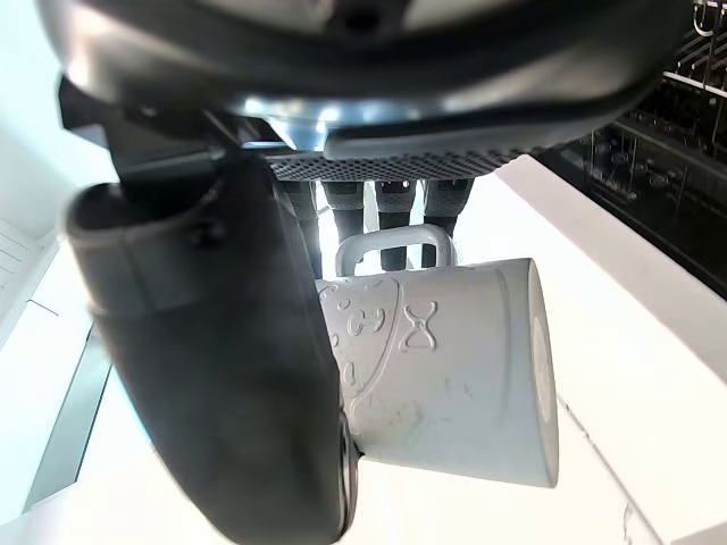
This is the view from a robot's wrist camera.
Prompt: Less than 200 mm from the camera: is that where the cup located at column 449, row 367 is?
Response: Yes

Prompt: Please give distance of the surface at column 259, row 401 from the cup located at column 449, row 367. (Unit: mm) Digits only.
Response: 49

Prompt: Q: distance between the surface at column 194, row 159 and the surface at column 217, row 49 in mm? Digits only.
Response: 14

